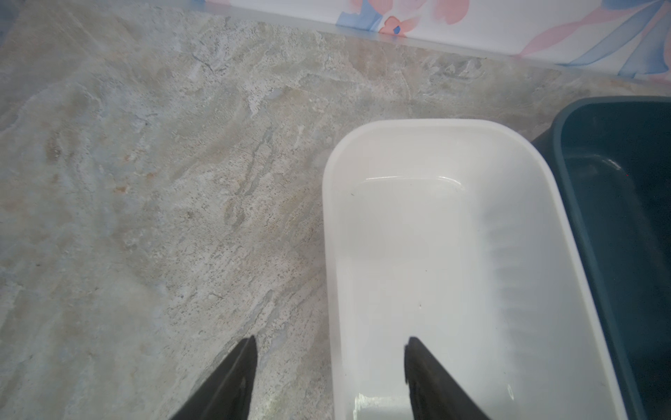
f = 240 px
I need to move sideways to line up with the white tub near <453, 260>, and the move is 10.9 cm to the right.
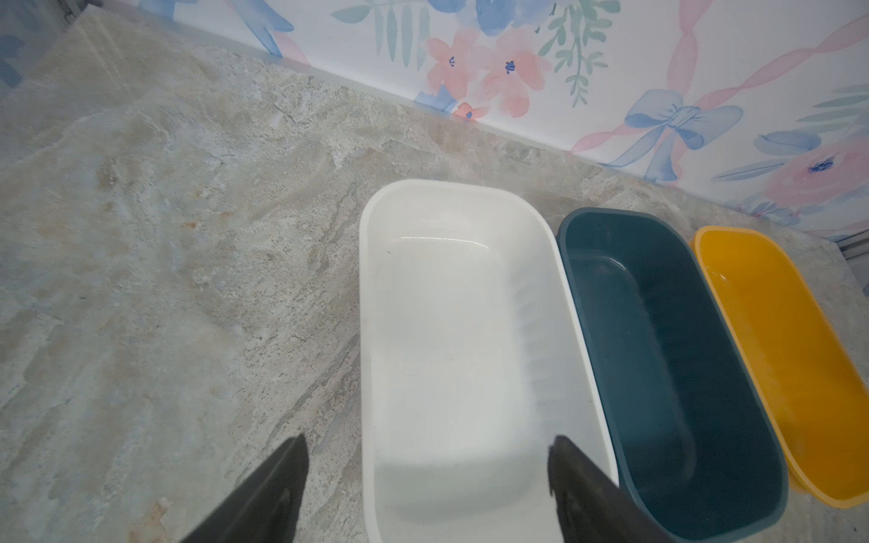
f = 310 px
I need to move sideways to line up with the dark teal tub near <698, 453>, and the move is 25.4 cm to the right.
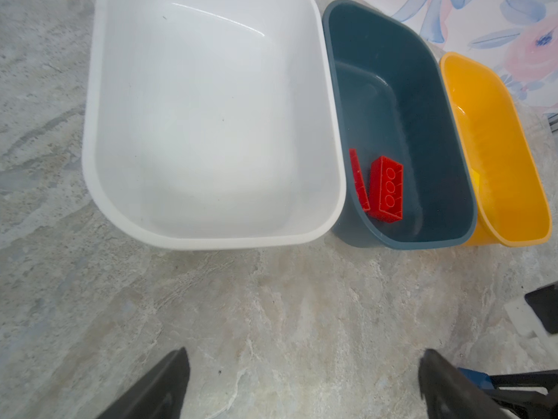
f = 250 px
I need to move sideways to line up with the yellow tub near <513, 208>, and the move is 31.3 cm to the right.
